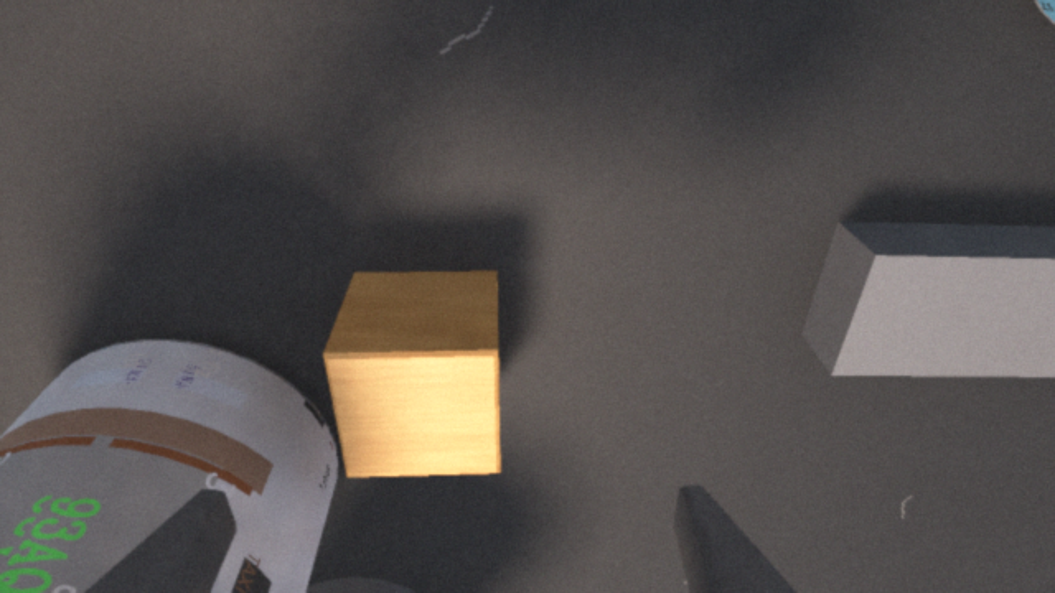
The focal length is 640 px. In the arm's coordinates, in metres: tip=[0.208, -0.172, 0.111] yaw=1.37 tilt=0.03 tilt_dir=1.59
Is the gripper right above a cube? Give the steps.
Cube: at (417, 374)
Spot straight below the gripper: (463, 372)
Gap right in the image ≈ -0.009 m
Gap up in the image ≈ 0.000 m
Image right, in the arm's axes = (cos(yaw), sin(yaw)) = (cos(1.37), sin(1.37)) = (0.199, 0.980)
Image up, in the arm's axes = (-sin(yaw), cos(yaw)) = (-0.980, 0.199)
Move = gap right · image right + gap up · image up = -0.009 · (0.199, 0.980) + 0.000 · (-0.980, 0.199) = (-0.002, -0.009) m
New position = tip + move = (0.208, -0.172) + (-0.002, -0.009) = (0.206, -0.181) m
Distance to move = √((-0.002)² + (-0.009)²) = 0.009 m
Lined up (within 0.02 m)? 0.009 < 0.02, so yes
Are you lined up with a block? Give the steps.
Block: at (937, 300)
Spot straight below the gripper: (463, 372)
Gap right in the image ≈ 0.102 m
Gap up in the image ≈ 0.004 m
Image right, in the arm's axes = (cos(yaw), sin(yaw)) = (cos(1.37), sin(1.37)) = (0.199, 0.980)
Image up, in the arm's axes = (-sin(yaw), cos(yaw)) = (-0.980, 0.199)
Move = gap right · image right + gap up · image up = 0.102 · (0.199, 0.980) + 0.004 · (-0.980, 0.199) = (0.016, 0.101) m
New position = tip + move = (0.208, -0.172) + (0.016, 0.101) = (0.224, -0.071) m
Distance to move = √(0.016² + 0.101²) = 0.102 m
Lined up (within 0.02 m)? 0.102 ≥ 0.02, so no
